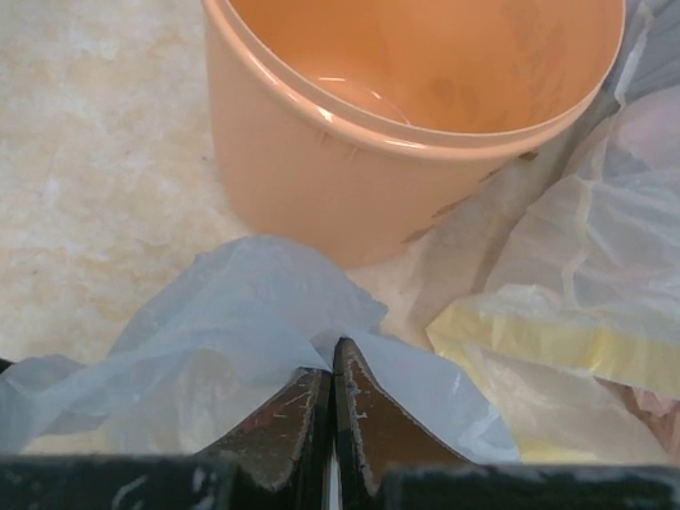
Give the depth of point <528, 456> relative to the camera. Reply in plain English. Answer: About 45.4 centimeters from the camera.
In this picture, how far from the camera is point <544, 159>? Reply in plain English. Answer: Its depth is about 57.0 centimeters.
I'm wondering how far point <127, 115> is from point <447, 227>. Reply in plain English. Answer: 30.3 centimeters
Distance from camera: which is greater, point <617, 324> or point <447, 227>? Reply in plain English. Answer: Point <447, 227> is further.
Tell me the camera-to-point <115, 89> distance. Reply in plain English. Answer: The depth is 49.3 centimeters.
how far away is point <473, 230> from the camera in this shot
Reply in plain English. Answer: 52.5 centimeters.
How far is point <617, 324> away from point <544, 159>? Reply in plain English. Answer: They're about 31.2 centimeters apart.
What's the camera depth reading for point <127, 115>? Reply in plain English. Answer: 48.7 centimeters or so.
